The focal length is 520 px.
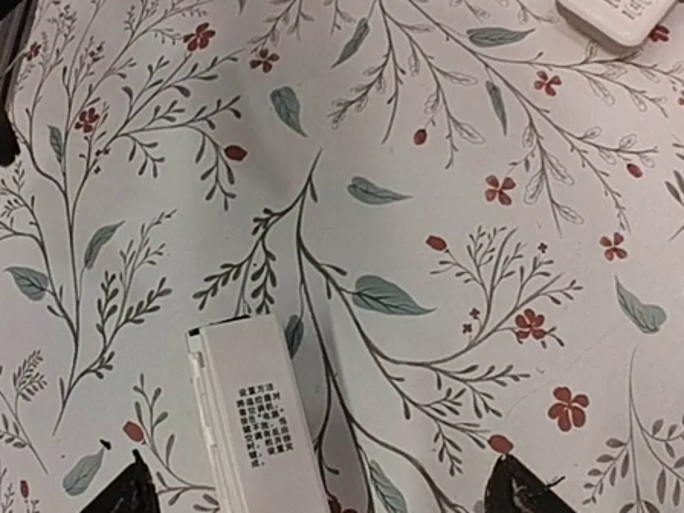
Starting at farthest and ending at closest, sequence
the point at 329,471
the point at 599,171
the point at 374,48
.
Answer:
the point at 374,48
the point at 599,171
the point at 329,471

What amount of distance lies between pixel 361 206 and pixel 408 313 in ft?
0.162

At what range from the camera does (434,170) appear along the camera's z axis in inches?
8.57

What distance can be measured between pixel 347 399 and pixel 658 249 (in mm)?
143

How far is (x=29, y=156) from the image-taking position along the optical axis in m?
0.254

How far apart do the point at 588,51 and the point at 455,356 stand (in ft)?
0.535

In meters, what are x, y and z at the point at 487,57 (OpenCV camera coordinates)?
(0.071, -0.095, 0.232)

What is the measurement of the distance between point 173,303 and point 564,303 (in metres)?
0.161

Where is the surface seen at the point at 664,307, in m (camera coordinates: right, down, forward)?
(0.132, 0.023, 0.185)

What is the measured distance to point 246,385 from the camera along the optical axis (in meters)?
0.170

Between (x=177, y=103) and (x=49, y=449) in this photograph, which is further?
(x=177, y=103)

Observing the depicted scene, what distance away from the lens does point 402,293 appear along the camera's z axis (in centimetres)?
20.4

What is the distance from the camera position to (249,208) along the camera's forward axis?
22.4 centimetres

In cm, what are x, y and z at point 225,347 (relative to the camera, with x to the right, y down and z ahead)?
(-4.0, 3.1, 17.4)

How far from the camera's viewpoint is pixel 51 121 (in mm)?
259

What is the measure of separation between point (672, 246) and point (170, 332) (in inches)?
8.55

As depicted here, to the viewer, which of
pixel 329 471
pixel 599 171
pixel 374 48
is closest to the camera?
pixel 329 471

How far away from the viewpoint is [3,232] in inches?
9.47

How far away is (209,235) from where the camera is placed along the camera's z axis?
0.223m

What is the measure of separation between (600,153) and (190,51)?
0.703 ft

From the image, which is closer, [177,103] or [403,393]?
[403,393]

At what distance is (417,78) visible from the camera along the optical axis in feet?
0.764

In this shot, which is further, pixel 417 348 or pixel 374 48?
pixel 374 48
